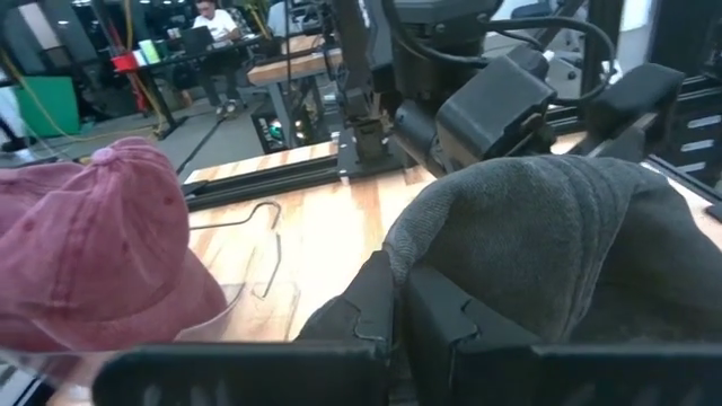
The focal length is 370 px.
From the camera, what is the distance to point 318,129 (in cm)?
258.9

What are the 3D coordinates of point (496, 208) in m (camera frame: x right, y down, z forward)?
(0.039, 0.000, 0.107)

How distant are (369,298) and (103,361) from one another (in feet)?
1.127

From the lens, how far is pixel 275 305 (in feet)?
1.348

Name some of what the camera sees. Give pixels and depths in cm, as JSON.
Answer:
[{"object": "grey crown", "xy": [542, 243], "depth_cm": 10.8}]

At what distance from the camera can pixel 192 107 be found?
4.432 metres

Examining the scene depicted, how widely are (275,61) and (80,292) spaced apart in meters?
1.714

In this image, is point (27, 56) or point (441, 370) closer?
point (441, 370)

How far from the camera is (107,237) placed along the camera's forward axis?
264 millimetres

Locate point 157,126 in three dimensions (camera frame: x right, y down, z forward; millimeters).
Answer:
(-2404, -931, 4234)

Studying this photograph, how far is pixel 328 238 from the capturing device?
49.7 centimetres

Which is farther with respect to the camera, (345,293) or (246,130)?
(246,130)

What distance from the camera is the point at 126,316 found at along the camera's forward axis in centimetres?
31.1

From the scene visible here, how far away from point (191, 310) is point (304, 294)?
4.62 inches

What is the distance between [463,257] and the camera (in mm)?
110

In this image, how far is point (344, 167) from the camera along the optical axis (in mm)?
616

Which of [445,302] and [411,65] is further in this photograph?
[411,65]

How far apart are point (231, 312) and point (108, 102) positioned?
518.1 cm
